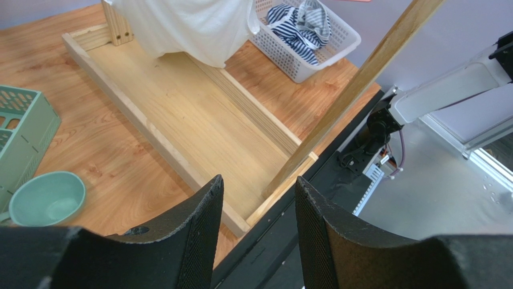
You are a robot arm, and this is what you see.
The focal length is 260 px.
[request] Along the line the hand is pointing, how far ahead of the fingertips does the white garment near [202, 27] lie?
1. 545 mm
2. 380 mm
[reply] 2
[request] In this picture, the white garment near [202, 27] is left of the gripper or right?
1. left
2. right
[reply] 1
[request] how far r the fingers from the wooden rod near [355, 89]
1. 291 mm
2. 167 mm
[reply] 2
